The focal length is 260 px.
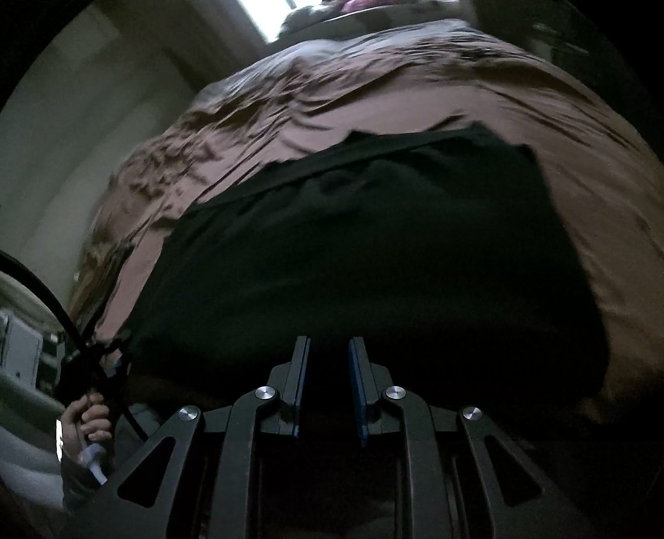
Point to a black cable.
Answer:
[62, 315]

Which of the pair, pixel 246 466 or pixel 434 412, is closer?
pixel 246 466

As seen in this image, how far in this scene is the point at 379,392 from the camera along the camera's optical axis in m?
0.09

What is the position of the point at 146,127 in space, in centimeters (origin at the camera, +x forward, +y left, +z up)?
(89.9, 90.0, 75.9)

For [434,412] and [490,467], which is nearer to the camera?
[490,467]

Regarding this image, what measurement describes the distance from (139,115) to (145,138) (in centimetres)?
15.7

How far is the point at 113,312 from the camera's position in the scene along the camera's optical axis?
43.7 cm

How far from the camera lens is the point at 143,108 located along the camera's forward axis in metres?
0.87

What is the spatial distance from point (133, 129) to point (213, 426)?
1407 mm

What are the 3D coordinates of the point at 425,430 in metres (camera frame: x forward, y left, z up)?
(0.062, -0.028, -0.043)

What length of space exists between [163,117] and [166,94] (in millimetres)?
189

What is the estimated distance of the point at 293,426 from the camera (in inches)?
2.83

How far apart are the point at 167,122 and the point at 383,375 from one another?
1535mm

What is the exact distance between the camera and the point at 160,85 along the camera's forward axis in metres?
0.94

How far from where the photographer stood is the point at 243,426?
0.07 m

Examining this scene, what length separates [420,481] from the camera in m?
0.04

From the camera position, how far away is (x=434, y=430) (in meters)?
0.06
